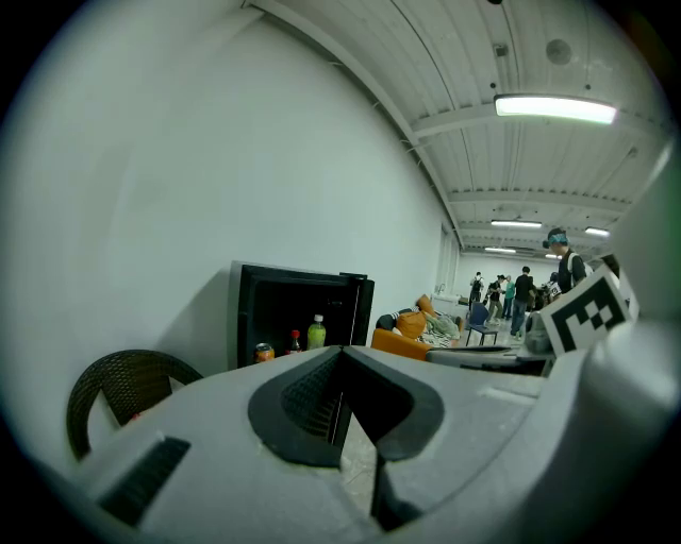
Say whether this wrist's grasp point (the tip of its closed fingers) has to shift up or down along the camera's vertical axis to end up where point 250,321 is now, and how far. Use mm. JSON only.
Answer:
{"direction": "down", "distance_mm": 70}

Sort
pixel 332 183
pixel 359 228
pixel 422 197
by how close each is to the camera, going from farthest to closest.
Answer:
pixel 422 197, pixel 359 228, pixel 332 183

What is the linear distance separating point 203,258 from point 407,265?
192.9 cm

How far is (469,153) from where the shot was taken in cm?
158.7

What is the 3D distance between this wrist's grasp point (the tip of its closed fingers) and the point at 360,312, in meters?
0.428

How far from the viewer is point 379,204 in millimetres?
1334

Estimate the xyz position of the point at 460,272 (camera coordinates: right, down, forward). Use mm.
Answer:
(4670, 136, 5443)

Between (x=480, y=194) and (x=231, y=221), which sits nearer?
(x=231, y=221)

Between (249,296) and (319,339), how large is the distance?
0.305 metres

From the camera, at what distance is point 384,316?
5.191 feet

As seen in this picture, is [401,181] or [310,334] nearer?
[310,334]

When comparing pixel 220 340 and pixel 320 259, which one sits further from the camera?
pixel 320 259

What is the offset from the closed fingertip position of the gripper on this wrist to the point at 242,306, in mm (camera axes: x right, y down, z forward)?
(-229, 31, 213)

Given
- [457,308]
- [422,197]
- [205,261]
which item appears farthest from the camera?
[457,308]

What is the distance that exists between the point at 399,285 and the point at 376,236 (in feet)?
2.468

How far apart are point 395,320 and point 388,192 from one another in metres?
1.299

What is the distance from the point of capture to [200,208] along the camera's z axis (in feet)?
1.603

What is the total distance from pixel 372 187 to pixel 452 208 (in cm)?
323.6

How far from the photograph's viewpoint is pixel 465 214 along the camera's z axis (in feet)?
11.238

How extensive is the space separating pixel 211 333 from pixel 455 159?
3224 millimetres

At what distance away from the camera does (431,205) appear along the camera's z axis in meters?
2.533

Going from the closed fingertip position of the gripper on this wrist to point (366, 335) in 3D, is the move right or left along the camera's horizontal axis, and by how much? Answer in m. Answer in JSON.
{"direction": "right", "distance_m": 0.081}

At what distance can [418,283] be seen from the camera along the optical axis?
2.309 m

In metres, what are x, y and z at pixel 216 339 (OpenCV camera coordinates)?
(-0.545, 0.311, 0.570)

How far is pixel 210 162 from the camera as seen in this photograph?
474 mm

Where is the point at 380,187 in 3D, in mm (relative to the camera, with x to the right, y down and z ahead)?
(355, -732, 1326)

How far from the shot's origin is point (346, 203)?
1.050 m
